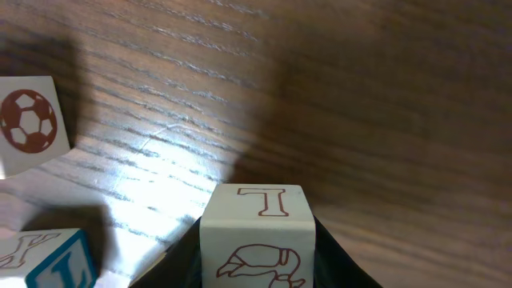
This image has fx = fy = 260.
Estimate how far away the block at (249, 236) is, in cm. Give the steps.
Physical size ≈ 3.2 cm
Edges: (200, 236), (314, 236)
Size in pixels = 314 - 200 = 114 px
Depth = focal length × physical size / size in pixels = 260 × 3.2 / 114 = 7.3 cm
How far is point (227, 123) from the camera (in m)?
0.10
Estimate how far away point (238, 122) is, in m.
0.10
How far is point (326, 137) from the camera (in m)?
0.10
